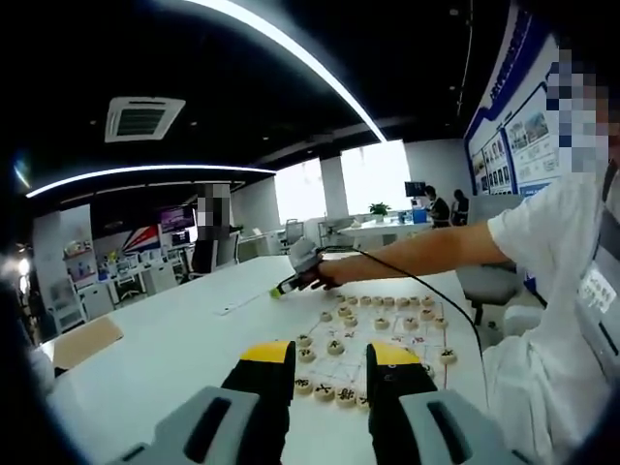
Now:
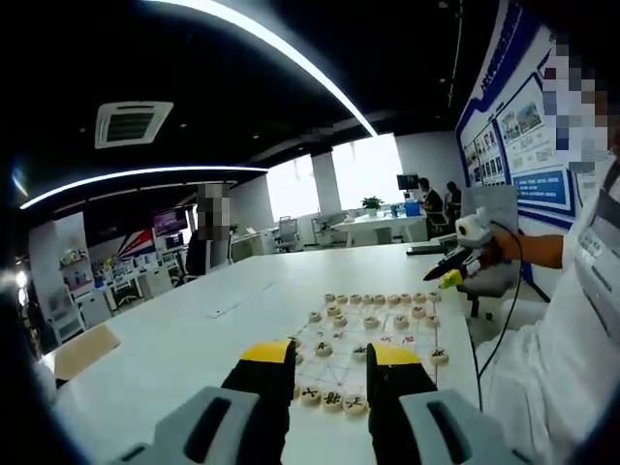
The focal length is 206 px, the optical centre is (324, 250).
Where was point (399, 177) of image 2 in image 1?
[407, 184]
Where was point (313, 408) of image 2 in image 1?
[326, 403]
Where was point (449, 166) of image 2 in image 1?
[457, 174]
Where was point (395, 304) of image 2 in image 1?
[404, 306]
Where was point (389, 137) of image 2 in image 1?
[398, 143]
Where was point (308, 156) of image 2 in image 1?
[317, 160]
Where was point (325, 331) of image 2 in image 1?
[337, 331]
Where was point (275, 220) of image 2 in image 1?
[282, 222]
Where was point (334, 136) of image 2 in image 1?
[343, 140]
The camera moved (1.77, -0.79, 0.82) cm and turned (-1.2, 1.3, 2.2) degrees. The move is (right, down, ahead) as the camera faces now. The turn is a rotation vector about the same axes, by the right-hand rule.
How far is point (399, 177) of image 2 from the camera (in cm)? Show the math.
Match in image 1: (407, 184)
Lens distortion: too large to triangulate
Estimated depth ≈ 413.8 cm
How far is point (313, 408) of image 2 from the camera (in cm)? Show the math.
Match in image 1: (326, 403)
Lens distortion: too large to triangulate
Estimated depth ≈ 18.9 cm
